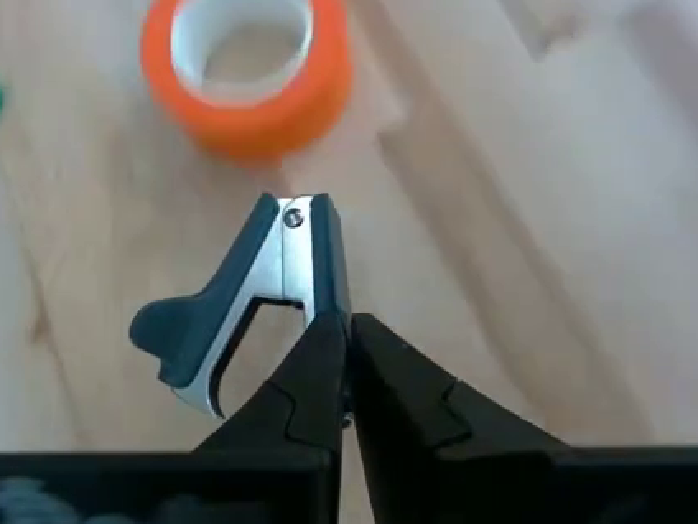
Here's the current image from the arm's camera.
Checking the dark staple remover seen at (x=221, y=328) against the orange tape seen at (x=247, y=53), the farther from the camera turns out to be the orange tape.
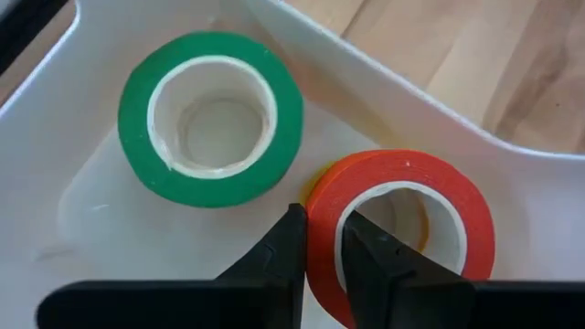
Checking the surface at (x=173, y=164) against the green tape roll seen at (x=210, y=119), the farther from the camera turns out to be the green tape roll seen at (x=210, y=119).
